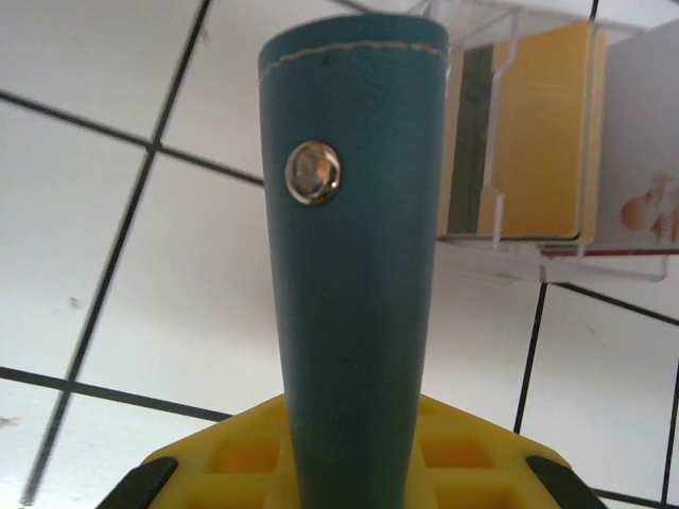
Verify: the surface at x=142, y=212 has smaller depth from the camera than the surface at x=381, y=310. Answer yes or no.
No.

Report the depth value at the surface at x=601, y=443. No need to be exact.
It's about 22 centimetres away.

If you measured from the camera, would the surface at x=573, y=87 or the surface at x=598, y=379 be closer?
The surface at x=573, y=87 is closer to the camera.

